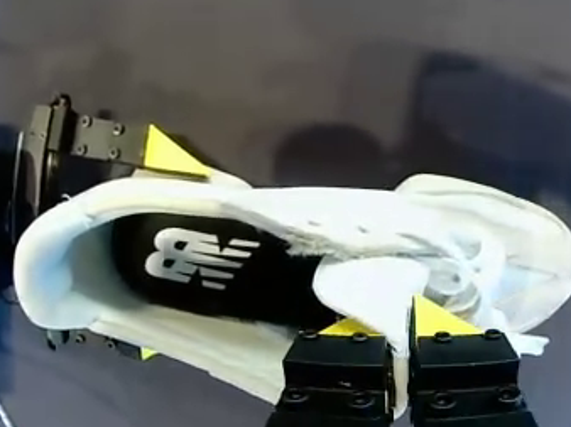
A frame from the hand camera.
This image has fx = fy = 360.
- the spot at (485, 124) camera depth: 20.1 centimetres
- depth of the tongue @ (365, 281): 11.3 centimetres
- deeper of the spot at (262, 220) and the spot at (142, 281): The spot at (142, 281)
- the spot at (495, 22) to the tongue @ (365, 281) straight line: 21.1 centimetres
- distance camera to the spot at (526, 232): 14.9 centimetres
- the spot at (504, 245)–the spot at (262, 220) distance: 10.4 centimetres
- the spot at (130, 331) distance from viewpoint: 14.2 centimetres
